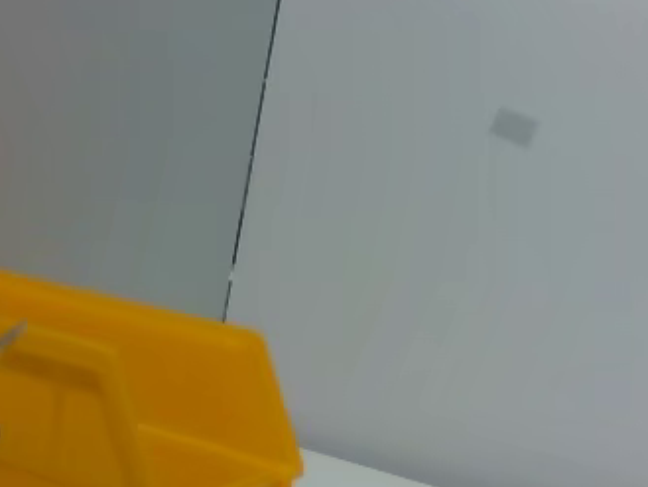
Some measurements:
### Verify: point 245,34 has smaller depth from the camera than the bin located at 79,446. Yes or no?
No

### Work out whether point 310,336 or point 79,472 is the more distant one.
point 310,336

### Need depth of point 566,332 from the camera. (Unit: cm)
83.7

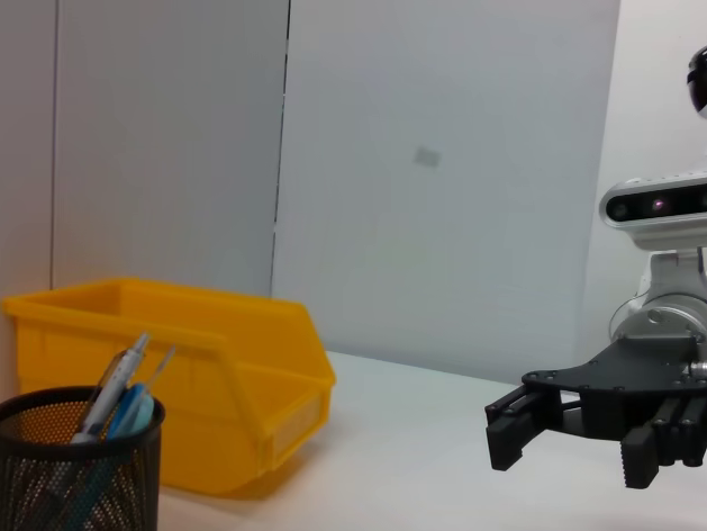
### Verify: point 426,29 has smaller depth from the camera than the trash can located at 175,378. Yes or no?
No

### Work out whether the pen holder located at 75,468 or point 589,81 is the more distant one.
point 589,81

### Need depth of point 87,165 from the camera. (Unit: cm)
55.6

